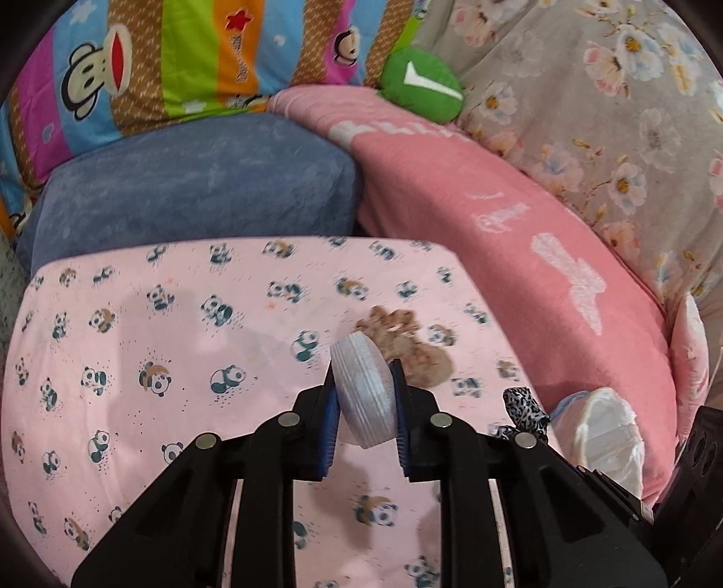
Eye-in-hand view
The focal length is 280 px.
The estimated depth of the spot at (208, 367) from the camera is 8.1in.
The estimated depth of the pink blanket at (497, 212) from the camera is 19.1in.
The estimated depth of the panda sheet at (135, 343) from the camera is 7.5in.
